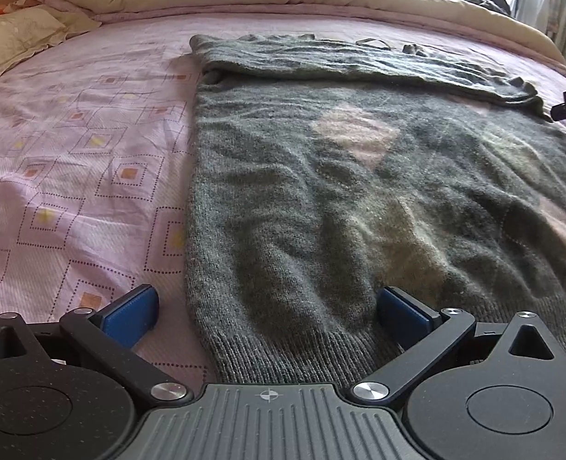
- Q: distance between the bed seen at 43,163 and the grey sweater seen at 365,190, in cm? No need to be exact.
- Approx. 21 centimetres
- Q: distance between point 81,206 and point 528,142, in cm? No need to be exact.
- Approx. 35 centimetres
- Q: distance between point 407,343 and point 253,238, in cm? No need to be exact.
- Approx. 8 centimetres
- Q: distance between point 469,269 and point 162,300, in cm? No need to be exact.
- Approx. 14 centimetres
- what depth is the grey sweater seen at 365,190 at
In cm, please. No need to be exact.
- Approx. 18 centimetres
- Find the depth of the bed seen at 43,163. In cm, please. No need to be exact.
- Approx. 19 centimetres
